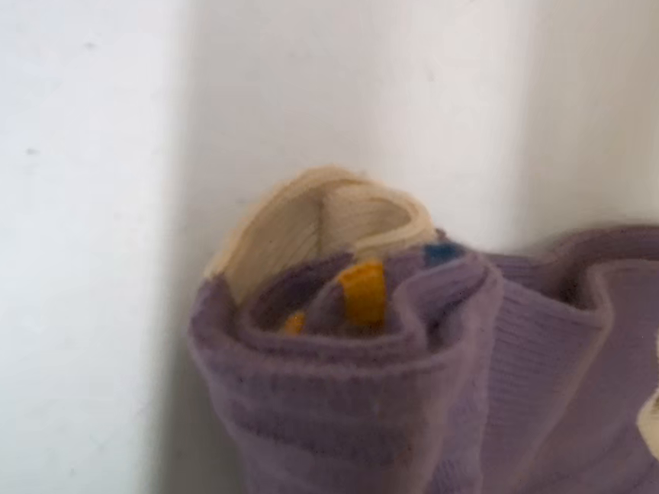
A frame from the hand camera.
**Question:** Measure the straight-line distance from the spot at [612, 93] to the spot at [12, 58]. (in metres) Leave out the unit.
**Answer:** 0.145

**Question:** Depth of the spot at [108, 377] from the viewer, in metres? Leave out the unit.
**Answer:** 0.084

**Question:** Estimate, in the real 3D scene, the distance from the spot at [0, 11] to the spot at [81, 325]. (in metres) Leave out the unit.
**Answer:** 0.043

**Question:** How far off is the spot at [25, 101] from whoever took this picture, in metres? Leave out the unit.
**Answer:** 0.073

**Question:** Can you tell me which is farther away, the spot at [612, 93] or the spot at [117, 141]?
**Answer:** spot at [612, 93]

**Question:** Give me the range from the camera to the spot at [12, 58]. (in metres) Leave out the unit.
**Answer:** 0.072

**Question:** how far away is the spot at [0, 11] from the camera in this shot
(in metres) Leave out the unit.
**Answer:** 0.071

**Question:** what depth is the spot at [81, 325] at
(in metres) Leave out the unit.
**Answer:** 0.080

